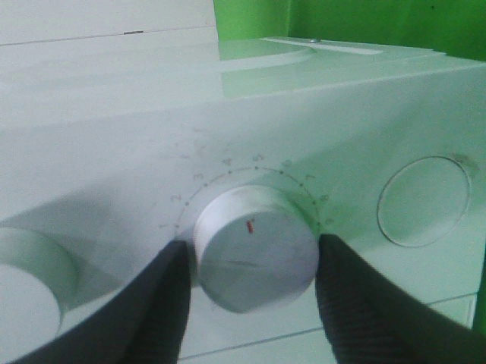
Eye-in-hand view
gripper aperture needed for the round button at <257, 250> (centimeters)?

3.4

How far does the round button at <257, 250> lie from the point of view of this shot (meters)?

0.107

